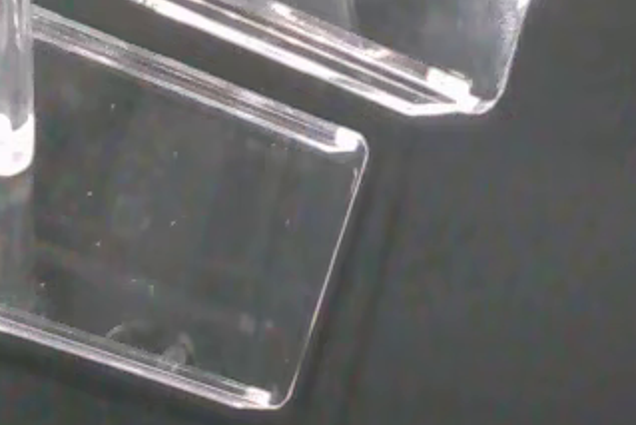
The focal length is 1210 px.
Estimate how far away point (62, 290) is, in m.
0.355
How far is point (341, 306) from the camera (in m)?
0.384
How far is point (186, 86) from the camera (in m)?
0.388
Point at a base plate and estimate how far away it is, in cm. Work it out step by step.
Location: (162, 248)
Edge pixels: (16, 335), (112, 41)
Size in the image = √((112 - 16)² + (335 - 41)²) = 309 px
Actual size ≈ 9.8 cm
Distance = focal length · actual size / size in the image = 1210 · 9.8 / 309 = 38.4 cm
